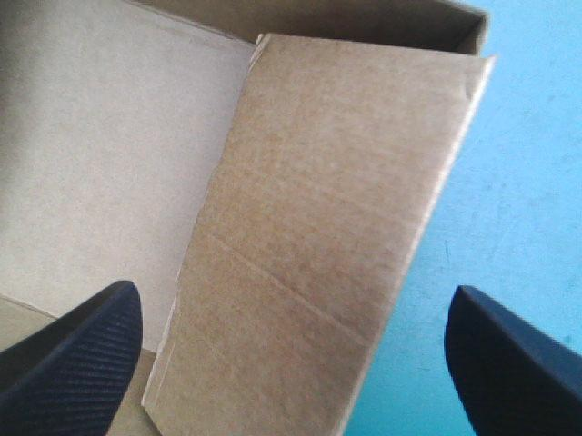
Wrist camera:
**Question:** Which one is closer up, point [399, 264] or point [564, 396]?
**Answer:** Point [564, 396].

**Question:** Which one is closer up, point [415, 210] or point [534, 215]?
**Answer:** Point [415, 210].

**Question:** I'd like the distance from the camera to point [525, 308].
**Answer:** 235 mm.

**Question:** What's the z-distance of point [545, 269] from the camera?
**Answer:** 232 mm.

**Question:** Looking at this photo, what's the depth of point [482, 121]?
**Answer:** 228 mm.

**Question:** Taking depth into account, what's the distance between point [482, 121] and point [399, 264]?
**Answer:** 133 mm.

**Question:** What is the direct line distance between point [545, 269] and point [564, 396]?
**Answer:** 180 mm.

